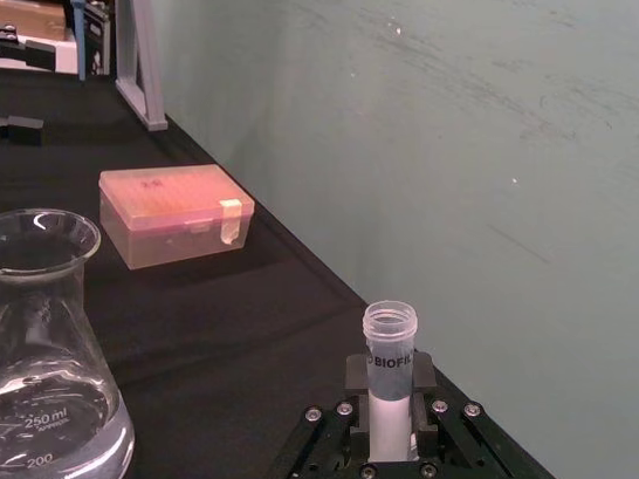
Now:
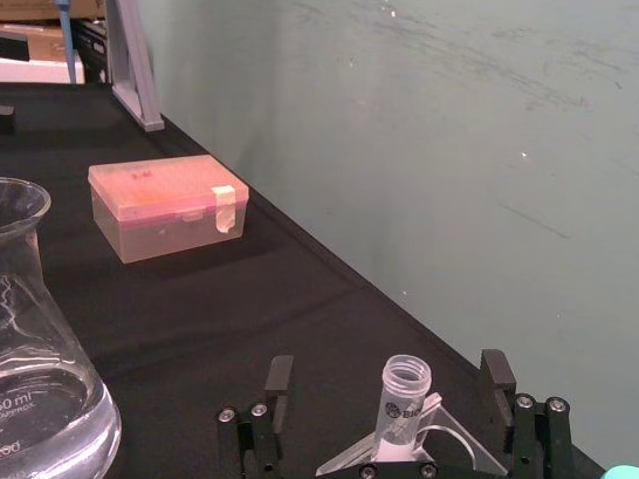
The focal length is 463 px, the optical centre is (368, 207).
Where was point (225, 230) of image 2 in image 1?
[228, 241]
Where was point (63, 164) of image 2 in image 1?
[69, 162]
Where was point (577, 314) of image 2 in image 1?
[553, 336]
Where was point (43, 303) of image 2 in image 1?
[82, 327]
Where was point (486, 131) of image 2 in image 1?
[480, 154]
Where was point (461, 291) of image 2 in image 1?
[444, 304]
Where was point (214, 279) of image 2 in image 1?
[217, 290]
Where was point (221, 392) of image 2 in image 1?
[223, 406]
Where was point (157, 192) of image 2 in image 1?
[167, 203]
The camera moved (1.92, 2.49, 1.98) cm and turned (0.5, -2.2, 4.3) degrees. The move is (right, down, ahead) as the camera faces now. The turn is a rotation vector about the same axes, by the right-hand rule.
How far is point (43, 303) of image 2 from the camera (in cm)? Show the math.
In image 1: (82, 327)
Lens distortion: small
With the camera's turn undone = (82, 327) rotated by (-0.5, 2.2, -4.3) degrees = (115, 349)
Parallax in x = 115 − 43 = 72 px
Pixels from centre = 115 − 368 = -253 px
Depth = (focal length × move right − pixels from centre × move ahead) ÷ parallax = (463 × 1.92 − (-253) × 1.98) ÷ 72 = (888.96 − (-500.94)) ÷ 72 = 1389.9 ÷ 72 = 19.3 cm
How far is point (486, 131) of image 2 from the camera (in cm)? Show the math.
In image 1: (480, 154)
Lens distortion: small
With the camera's turn undone = (480, 154) rotated by (-0.5, 2.2, -4.3) degrees = (495, 149)
Parallax in y = 149 − 131 = 18 px
Pixels from centre = 149 − 207 = -58 px
Depth = (focal length × move down − pixels from centre × move ahead) ÷ parallax = (463 × 2.49 − (-58) × 1.98) ÷ 18 = (1152.87 − (-114.84)) ÷ 18 = 1267.71 ÷ 18 = 70.4 cm
